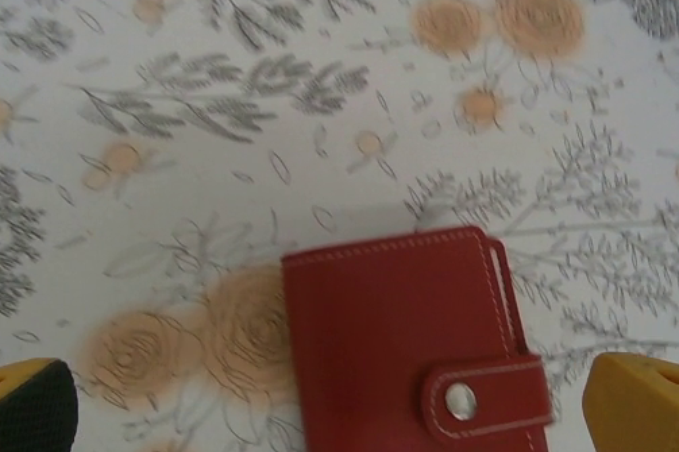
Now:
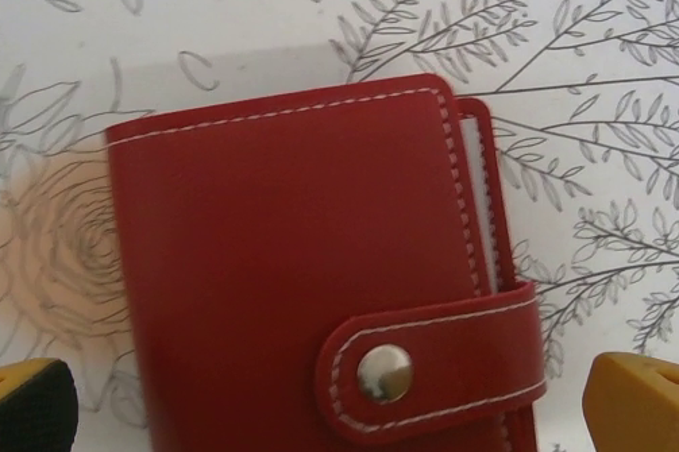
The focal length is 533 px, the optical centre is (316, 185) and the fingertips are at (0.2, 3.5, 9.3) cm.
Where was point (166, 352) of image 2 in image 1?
[327, 391]
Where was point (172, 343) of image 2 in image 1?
[331, 385]
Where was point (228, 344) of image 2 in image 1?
[368, 384]
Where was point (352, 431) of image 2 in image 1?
[444, 436]
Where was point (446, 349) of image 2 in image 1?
[493, 389]
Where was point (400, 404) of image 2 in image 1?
[470, 421]
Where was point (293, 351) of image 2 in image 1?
[407, 388]
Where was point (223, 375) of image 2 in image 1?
[365, 404]
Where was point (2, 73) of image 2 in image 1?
[203, 218]
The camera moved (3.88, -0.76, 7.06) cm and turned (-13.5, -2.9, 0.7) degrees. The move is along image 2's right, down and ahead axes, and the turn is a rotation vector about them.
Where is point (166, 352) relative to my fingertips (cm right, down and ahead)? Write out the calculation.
Match in image 1: (327, 391)
Lens distortion: small
Without the rotation = (327, 391) rotated by (13.5, 2.9, -0.7) degrees = (354, 256)
Parallax in x = 354 - 166 = 188 px
Pixels from centre = 354 - 316 = 38 px
Depth = (focal length × move right - pixels from centre × move ahead) / parallax = (533 × 3.88 - 38 × 7.06) / 188 = (2068.04 - 268.28) / 188 = 1799.76 / 188 = 9.6 cm
Right of the camera = (x - centre x) × depth / focal length = (166 - 316) × 9.6 / 533 = -2.7 cm
Down from the camera = (y - centre y) × depth / focal length = (352 - 185) × 9.6 / 533 = 3.0 cm
From the fingertips = (right, down, depth) - fingertips = (-2.7, 3.0, 9.6) - (0.2, 3.5, 9.3) = (-2.9, -0.5, 0.3) cm
Between the fingers? maybe
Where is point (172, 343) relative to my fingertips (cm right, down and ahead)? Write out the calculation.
Match in image 1: (331, 385)
Lens distortion: small
Without the rotation = (331, 385) rotated by (13.5, 2.9, -0.7) degrees = (358, 251)
Parallax in x = 358 - 172 = 186 px
Pixels from centre = 358 - 316 = 42 px
Depth = (focal length × move right - pixels from centre × move ahead) / parallax = (533 × 3.88 - 42 × 7.06) / 186 = (2068.04 - 296.52) / 186 = 1771.52 / 186 = 9.5 cm
Right of the camera = (x - centre x) × depth / focal length = (172 - 316) × 9.5 / 533 = -2.6 cm
Down from the camera = (y - centre y) × depth / focal length = (343 - 185) × 9.5 / 533 = 2.8 cm
From the fingertips = (right, down, depth) - fingertips = (-2.6, 2.8, 9.5) - (0.2, 3.5, 9.3) = (-2.8, -0.7, 0.2) cm
Between the fingers? maybe
